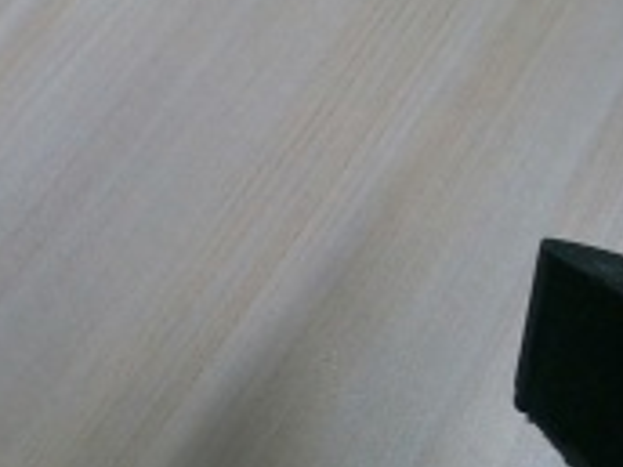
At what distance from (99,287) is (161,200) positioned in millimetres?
22

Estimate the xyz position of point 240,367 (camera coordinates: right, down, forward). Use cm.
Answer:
(-1.4, 2.6, 15.2)

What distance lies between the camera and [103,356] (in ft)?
0.482

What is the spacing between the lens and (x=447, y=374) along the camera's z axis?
16.0 cm

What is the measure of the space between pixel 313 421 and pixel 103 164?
0.067 metres

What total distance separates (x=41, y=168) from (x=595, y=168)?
11.8cm

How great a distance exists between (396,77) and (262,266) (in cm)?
5.5

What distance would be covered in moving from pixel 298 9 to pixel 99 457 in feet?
0.356

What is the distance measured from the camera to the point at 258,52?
6.99 inches

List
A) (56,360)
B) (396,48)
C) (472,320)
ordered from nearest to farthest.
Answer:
(56,360)
(472,320)
(396,48)

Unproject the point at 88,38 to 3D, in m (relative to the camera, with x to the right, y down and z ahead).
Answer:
(-0.050, -0.044, 0.170)

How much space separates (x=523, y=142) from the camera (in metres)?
0.182

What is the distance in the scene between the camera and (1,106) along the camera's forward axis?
16.0cm

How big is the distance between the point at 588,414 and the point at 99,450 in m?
0.086

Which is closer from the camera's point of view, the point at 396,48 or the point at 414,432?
the point at 414,432

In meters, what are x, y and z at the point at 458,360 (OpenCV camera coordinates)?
(0.027, 0.025, 0.161)

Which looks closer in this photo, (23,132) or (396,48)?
(23,132)

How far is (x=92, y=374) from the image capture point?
14.5 cm

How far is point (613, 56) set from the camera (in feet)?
0.640

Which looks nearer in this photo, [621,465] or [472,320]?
[621,465]

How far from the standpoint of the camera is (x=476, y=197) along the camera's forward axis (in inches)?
6.88

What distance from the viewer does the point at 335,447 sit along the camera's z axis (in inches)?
5.92

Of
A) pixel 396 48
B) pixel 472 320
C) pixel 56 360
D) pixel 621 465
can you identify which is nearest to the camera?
pixel 621 465
